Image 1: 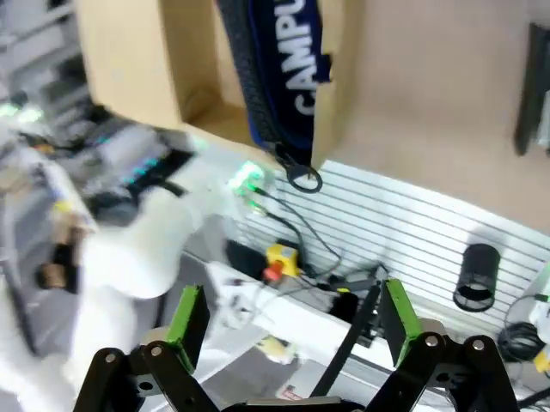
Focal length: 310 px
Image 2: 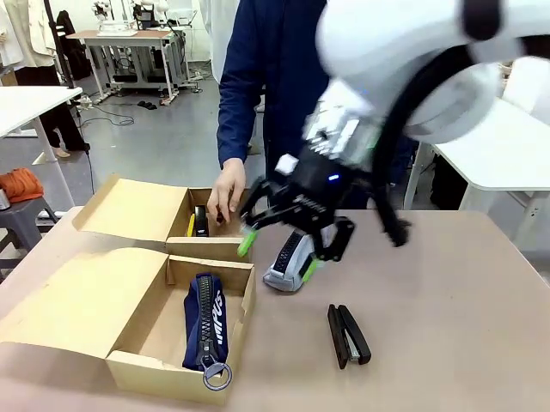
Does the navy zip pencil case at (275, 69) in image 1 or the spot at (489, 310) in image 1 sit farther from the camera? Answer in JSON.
{"result": "spot at (489, 310) in image 1"}
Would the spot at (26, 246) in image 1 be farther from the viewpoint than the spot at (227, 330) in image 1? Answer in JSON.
{"result": true}
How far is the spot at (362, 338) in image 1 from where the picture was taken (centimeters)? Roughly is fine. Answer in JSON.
{"result_cm": 73}
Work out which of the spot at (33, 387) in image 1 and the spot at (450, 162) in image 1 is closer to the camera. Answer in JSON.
{"result": "spot at (450, 162) in image 1"}
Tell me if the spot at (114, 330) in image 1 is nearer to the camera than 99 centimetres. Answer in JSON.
{"result": true}
